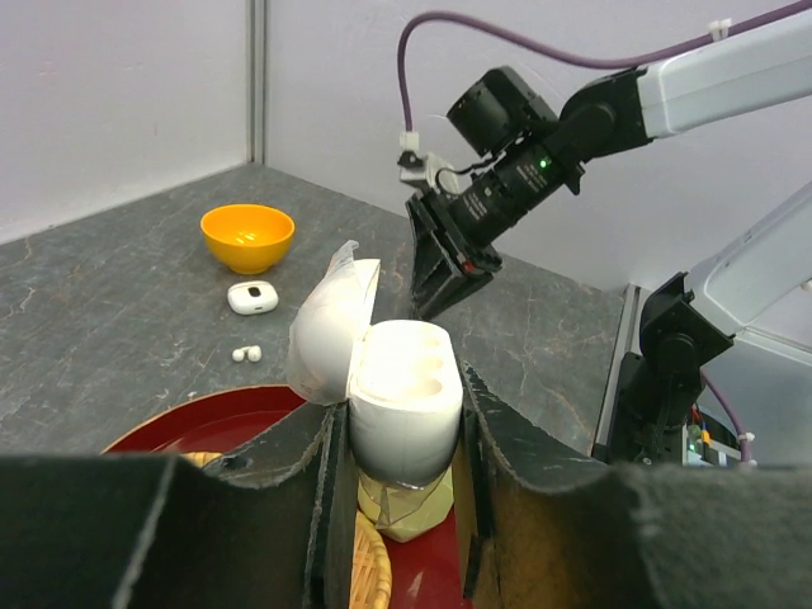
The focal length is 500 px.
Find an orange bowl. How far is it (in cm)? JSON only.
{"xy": [232, 227], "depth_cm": 64.1}
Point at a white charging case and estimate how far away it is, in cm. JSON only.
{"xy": [396, 373], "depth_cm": 11.0}
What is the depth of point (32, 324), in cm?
49.1
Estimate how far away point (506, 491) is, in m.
0.03
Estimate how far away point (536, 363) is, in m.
0.58
